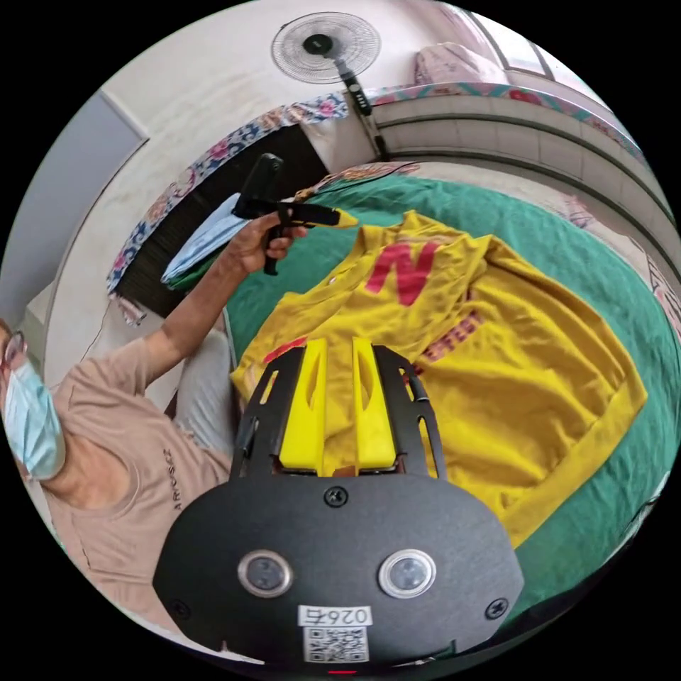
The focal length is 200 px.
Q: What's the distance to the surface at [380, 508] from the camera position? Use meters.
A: Roughly 0.042 meters from the viewpoint.
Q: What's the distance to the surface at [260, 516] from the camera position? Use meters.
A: Roughly 0.039 meters from the viewpoint.
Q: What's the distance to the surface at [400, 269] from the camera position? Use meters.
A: Roughly 0.364 meters from the viewpoint.
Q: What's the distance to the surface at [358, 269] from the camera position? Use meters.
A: Roughly 0.437 meters from the viewpoint.
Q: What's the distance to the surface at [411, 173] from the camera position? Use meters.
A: Roughly 0.612 meters from the viewpoint.
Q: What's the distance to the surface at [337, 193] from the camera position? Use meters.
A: Roughly 0.768 meters from the viewpoint.
